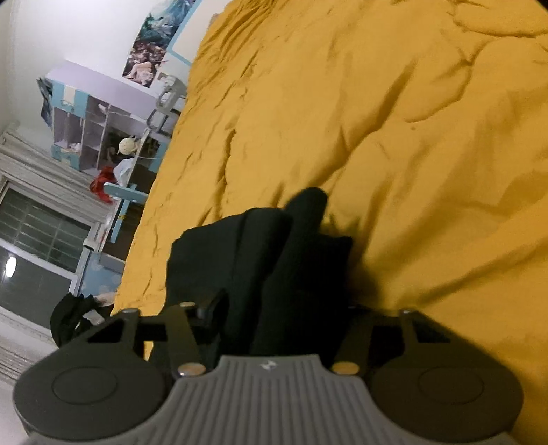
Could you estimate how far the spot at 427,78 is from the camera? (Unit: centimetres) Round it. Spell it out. Twelve centimetres.
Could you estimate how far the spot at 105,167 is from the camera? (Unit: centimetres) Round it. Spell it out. Two hundred sixty-eight centimetres.
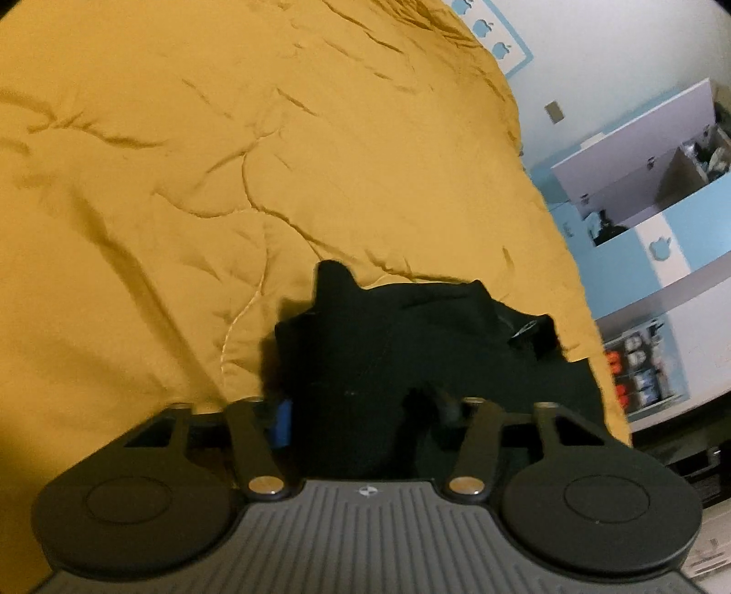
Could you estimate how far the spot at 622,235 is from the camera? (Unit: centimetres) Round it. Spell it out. One hundred sixty-one centimetres.
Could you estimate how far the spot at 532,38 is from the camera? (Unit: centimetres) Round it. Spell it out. One hundred thirty-seven centimetres.
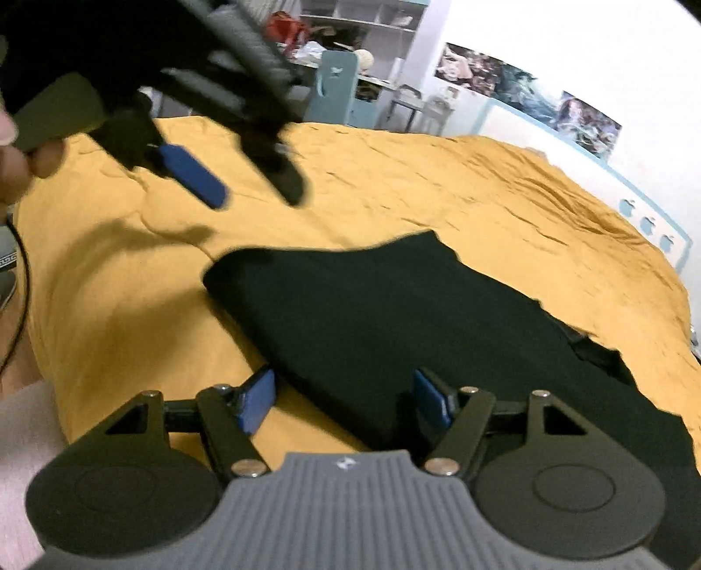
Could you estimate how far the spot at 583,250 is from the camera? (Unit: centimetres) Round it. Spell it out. One hundred five centimetres.
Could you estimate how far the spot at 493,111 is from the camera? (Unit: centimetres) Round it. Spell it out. One hundred seventy-six centimetres.
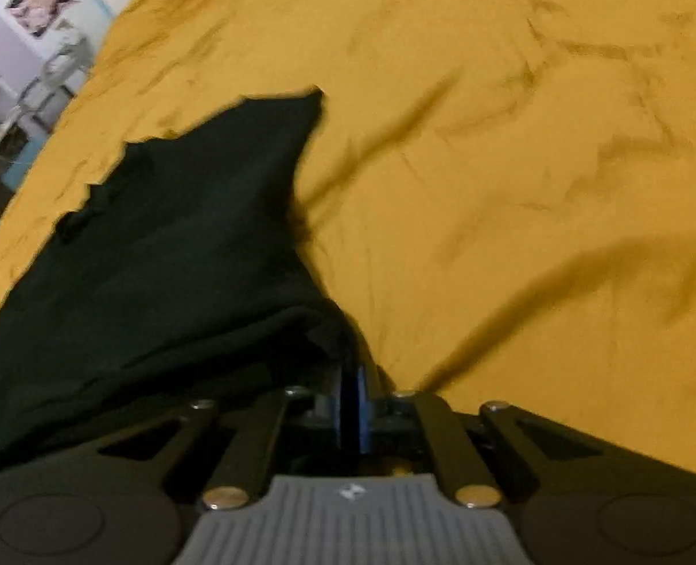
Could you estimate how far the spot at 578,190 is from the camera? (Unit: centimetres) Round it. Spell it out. Fourteen centimetres.
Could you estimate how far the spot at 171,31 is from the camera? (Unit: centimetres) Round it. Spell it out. One hundred eight centimetres.
